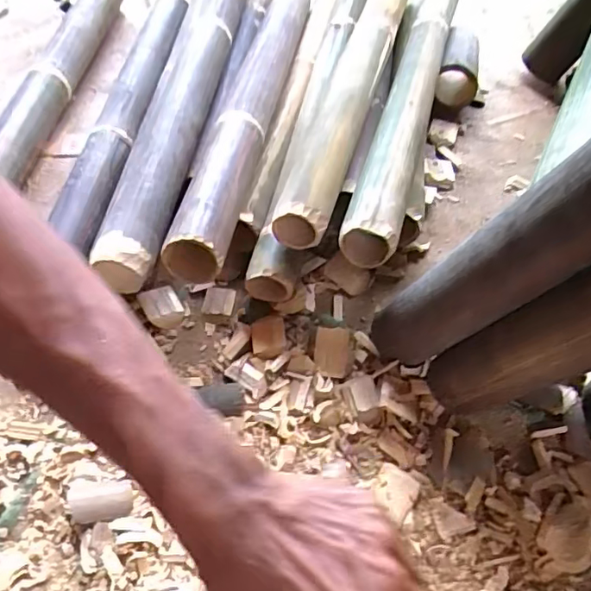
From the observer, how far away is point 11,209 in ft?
0.87

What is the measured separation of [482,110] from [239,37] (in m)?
0.39

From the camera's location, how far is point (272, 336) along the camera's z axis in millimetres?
606

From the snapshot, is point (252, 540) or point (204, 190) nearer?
point (252, 540)

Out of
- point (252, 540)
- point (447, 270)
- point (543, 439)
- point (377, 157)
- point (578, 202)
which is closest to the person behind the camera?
point (252, 540)

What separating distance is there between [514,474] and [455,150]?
1.551ft

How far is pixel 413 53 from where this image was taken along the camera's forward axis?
793 mm

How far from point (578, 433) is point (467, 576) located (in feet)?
0.61

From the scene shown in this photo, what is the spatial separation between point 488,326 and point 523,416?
0.434 feet

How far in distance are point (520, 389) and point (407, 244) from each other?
24.6cm

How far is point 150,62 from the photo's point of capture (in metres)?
0.82

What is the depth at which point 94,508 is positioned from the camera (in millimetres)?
499

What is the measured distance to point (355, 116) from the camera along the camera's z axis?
654mm

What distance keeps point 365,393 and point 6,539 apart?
357 mm

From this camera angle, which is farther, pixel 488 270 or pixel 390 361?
pixel 390 361

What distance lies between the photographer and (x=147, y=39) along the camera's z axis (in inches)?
34.09

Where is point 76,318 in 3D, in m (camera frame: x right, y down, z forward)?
(-0.105, 0.011, 0.266)

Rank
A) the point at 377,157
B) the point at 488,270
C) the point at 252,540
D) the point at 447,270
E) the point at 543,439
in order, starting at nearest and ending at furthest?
1. the point at 252,540
2. the point at 488,270
3. the point at 447,270
4. the point at 543,439
5. the point at 377,157

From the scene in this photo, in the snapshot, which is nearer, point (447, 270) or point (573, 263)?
point (573, 263)

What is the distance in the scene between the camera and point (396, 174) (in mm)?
611

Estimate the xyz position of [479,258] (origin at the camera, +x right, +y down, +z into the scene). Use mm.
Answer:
(148, -30, 463)

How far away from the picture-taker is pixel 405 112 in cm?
67.9

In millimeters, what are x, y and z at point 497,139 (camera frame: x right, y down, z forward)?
(297, -231, 848)
